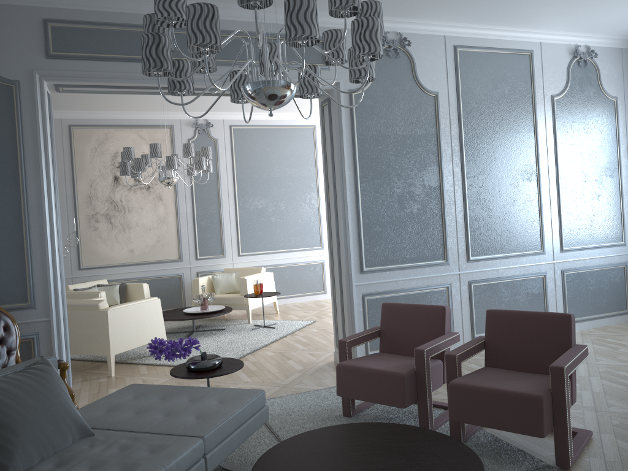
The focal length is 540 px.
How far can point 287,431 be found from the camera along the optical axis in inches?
120

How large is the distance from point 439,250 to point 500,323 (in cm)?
160

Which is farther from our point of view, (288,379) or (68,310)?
(68,310)

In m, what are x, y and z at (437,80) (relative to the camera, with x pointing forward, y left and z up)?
(4.54, -1.03, 1.22)

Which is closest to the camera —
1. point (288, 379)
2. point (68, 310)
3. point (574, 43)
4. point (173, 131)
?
point (288, 379)

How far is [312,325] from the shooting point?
20.0 feet

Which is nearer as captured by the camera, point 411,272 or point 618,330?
point 411,272

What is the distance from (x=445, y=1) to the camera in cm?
404

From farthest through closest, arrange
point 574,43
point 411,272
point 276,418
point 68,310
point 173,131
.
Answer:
point 173,131, point 574,43, point 68,310, point 411,272, point 276,418

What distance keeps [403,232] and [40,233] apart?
2643 mm

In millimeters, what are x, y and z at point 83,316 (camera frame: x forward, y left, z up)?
(4644, 1967, -770)

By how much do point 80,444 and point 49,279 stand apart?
164 cm

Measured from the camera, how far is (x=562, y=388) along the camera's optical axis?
7.89 feet

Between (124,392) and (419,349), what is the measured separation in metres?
1.54

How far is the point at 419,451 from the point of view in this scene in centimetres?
216

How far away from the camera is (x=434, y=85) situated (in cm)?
452

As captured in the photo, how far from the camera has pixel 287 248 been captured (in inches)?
310

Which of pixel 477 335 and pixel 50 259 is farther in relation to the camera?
pixel 477 335

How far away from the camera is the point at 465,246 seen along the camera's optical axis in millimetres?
4613

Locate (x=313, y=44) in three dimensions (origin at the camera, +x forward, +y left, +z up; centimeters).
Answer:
(189, 0, 63)

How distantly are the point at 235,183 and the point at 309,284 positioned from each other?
1828 mm

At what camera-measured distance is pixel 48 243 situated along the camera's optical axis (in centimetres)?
348

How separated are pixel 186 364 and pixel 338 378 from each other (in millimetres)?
859
